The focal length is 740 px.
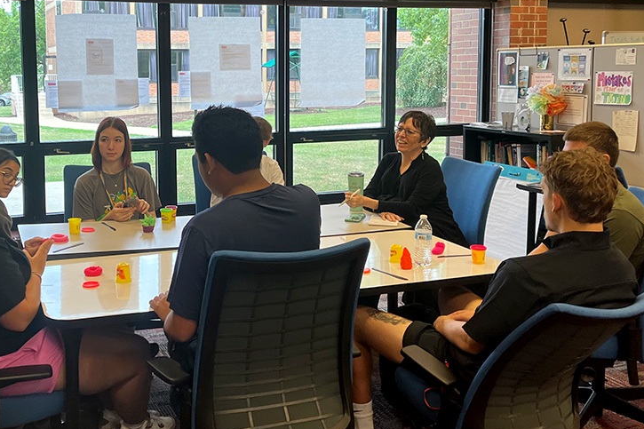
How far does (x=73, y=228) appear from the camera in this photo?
11.3 feet

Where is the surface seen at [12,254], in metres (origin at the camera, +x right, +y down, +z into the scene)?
(-1.03, 0.13, 2.42)

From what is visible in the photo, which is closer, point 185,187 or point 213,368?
point 213,368

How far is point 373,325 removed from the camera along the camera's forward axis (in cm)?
284

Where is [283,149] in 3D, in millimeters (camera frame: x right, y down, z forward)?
(-314, -532, 6030)

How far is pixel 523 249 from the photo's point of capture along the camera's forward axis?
5493 mm

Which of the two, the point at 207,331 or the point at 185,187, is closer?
the point at 207,331

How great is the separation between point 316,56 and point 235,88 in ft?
2.41

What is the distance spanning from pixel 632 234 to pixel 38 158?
410 cm

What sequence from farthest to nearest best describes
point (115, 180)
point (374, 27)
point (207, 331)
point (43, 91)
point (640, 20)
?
1. point (640, 20)
2. point (374, 27)
3. point (43, 91)
4. point (115, 180)
5. point (207, 331)

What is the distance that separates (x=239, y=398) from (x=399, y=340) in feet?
2.74

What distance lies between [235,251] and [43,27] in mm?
4065

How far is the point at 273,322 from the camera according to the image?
1984mm

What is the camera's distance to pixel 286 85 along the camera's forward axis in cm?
590

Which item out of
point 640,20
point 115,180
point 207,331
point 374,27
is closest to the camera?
point 207,331

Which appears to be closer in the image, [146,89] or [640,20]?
[146,89]

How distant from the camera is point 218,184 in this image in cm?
226

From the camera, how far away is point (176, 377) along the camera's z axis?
2089mm

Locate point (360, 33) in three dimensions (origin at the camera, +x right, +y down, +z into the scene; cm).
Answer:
(32, -150, 610)

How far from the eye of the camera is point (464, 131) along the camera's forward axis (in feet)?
20.9

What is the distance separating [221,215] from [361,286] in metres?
0.78

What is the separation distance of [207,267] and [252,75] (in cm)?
401

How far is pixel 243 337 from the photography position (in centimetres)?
198
